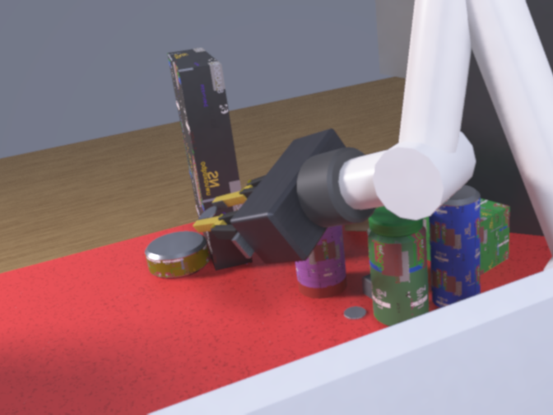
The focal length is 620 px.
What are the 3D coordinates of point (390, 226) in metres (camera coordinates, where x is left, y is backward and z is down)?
(-0.114, -0.614, 0.018)

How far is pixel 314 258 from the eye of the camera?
2.363 feet

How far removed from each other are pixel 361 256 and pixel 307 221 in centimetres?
30.8

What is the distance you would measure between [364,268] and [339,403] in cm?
55.1

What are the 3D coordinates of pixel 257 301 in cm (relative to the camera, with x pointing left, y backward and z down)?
(2.2, -75.2, 11.4)

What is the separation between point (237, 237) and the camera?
55.8cm

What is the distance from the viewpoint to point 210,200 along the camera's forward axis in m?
0.806

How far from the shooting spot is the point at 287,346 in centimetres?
65.9

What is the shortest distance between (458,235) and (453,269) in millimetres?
40

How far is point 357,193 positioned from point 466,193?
0.195 m

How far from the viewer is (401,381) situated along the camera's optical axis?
0.262m

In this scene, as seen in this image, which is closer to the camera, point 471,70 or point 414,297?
point 414,297

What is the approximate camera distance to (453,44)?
0.419 metres

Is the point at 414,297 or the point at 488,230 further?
the point at 488,230

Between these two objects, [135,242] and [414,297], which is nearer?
[414,297]

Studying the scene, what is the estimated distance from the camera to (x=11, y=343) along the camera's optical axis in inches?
29.01

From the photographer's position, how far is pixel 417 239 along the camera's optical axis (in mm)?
620
